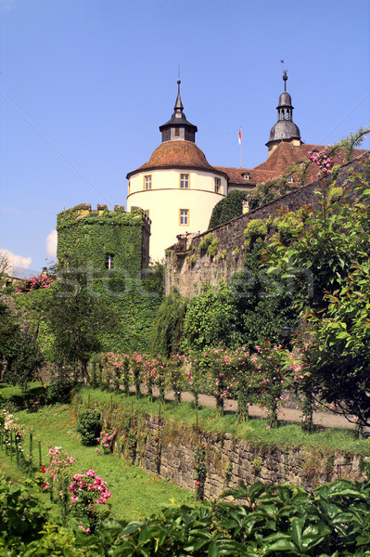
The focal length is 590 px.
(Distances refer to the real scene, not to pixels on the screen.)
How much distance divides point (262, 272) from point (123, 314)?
11660mm

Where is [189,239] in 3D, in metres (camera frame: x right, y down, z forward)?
(0.21, -1.80, 26.80)

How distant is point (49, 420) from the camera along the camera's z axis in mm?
20281

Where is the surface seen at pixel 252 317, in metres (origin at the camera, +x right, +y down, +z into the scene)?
(2.16, 1.23, 18.72)

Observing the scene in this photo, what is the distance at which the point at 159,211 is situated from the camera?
43.8 metres

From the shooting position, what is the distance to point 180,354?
2405cm

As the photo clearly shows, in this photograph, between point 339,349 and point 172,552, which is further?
point 339,349

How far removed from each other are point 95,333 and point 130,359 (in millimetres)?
5386

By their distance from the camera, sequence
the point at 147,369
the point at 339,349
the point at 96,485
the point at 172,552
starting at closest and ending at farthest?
the point at 172,552
the point at 339,349
the point at 96,485
the point at 147,369

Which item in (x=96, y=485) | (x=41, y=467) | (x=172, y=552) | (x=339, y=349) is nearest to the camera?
(x=172, y=552)

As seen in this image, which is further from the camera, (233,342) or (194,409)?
(233,342)

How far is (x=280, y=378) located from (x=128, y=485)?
14.4 feet

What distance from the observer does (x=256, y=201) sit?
26984mm

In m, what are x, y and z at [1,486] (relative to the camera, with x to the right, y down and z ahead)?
(-1.40, 1.59, 4.46)

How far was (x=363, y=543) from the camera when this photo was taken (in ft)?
12.0

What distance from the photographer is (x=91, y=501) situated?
386 inches

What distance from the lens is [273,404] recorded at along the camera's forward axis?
37.2 ft

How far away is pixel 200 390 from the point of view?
1772cm

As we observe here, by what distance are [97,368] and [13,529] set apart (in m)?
18.2

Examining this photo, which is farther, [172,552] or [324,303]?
[324,303]

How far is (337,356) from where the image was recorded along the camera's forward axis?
7223mm

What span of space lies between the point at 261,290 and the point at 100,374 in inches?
256

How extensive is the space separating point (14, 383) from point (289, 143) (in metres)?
37.5
